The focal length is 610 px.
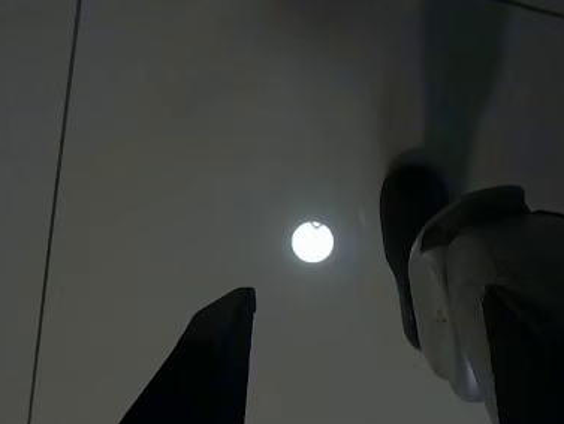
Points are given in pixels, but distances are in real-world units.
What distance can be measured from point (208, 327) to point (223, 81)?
1.680ft

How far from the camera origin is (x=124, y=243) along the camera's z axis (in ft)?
2.036

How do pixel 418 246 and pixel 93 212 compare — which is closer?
pixel 418 246

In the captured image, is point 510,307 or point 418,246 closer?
point 510,307

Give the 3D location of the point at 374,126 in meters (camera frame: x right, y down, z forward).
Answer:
(0.088, -0.080, 0.576)

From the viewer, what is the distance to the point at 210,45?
573mm

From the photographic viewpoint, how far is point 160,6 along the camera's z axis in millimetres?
570

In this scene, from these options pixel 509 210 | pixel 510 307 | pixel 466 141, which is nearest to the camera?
pixel 510 307

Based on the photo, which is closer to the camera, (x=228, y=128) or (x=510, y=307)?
(x=510, y=307)

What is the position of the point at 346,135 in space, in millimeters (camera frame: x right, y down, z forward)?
(61, -72, 579)

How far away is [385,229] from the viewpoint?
579 millimetres

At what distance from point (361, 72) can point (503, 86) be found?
0.133 meters

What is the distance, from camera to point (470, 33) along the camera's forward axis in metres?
0.552

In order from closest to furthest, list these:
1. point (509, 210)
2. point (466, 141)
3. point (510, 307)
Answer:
point (510, 307), point (509, 210), point (466, 141)

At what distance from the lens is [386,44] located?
0.560m

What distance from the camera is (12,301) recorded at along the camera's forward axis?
0.639 m

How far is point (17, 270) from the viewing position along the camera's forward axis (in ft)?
2.073

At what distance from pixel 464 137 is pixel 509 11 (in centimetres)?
11.8

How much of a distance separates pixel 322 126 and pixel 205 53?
0.411 ft

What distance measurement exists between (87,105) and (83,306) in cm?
20.1

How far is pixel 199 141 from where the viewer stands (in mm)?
593

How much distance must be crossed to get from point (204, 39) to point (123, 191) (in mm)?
164

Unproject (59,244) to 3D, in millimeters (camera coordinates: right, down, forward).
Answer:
(-220, 34, 625)
